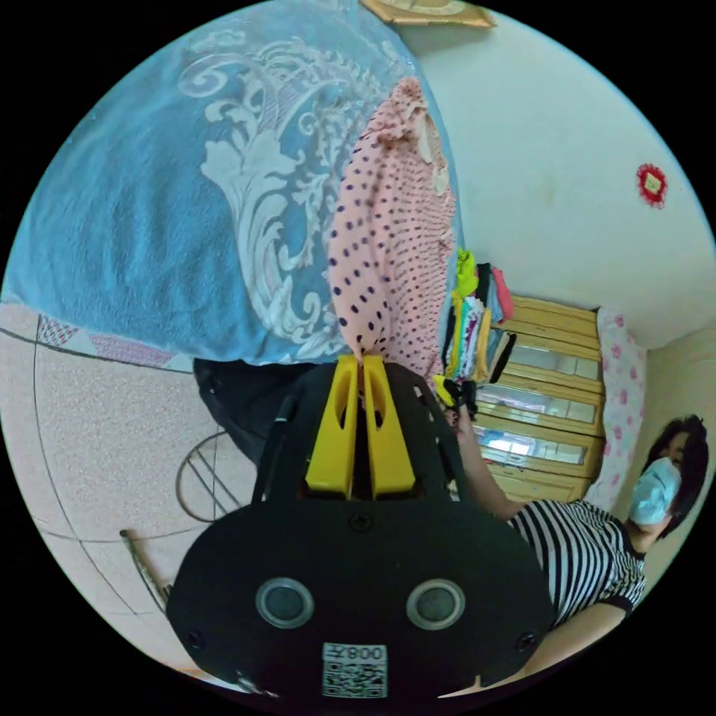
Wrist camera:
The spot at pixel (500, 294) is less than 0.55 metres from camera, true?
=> No
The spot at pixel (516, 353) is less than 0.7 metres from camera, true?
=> No
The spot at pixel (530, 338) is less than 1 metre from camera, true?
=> No
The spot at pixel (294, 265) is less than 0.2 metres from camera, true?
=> Yes
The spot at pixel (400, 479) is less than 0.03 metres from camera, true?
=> No
